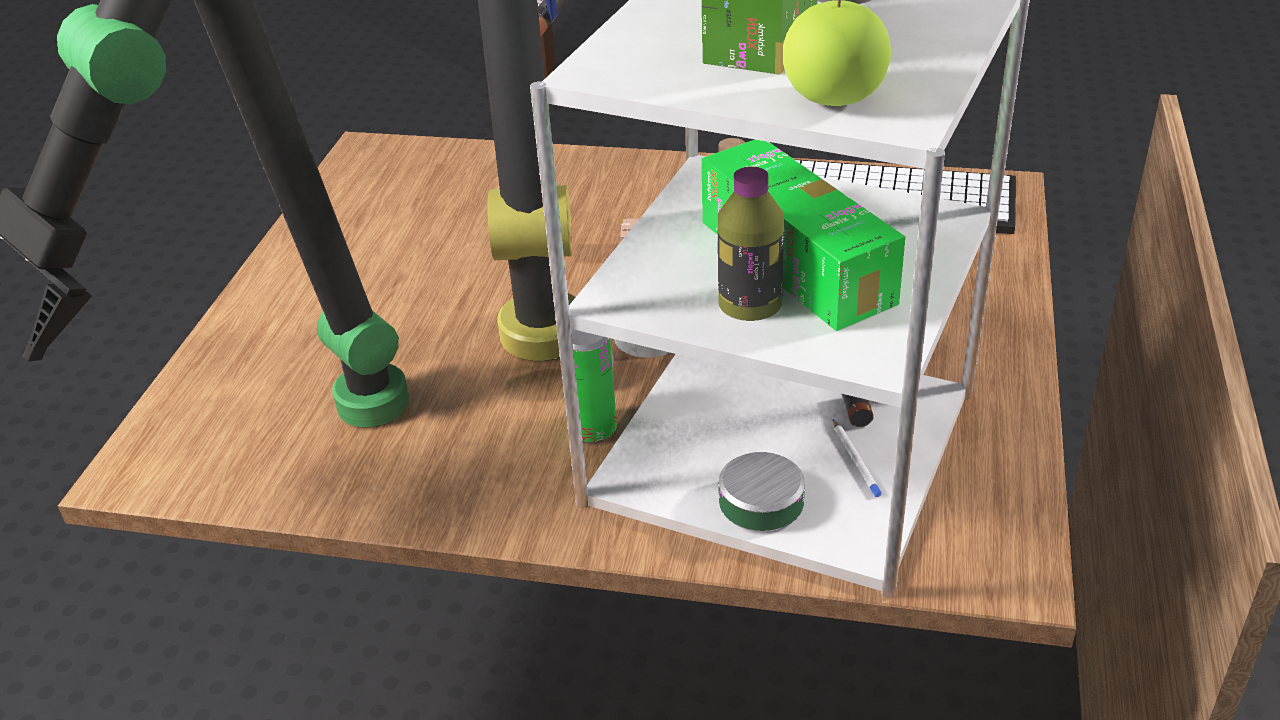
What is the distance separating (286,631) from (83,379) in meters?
0.87

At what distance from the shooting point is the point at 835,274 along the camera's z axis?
111.3 cm

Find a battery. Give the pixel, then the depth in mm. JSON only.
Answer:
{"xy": [858, 410], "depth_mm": 1373}

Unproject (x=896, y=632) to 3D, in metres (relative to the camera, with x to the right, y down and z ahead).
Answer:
(0.400, 0.425, 2.026)

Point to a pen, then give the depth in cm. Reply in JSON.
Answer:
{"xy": [857, 460], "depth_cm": 133.7}

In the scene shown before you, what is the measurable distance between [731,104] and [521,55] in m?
0.40

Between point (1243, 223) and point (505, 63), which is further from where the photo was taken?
point (1243, 223)

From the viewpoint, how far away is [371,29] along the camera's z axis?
3.90 metres

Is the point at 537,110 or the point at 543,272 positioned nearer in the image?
the point at 537,110

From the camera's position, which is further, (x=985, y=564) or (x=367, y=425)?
(x=367, y=425)

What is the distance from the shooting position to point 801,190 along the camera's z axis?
1193 millimetres

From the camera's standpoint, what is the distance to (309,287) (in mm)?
1670

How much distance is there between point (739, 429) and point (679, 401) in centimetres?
8.1

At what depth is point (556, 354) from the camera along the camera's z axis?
1.52 meters

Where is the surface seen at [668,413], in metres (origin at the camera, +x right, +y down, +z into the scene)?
(0.031, 0.058, 1.421)

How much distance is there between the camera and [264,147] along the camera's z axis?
1.22 m

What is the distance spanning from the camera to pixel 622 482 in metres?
1.34

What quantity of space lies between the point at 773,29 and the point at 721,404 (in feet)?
1.69

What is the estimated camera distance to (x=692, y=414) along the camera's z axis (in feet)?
4.65
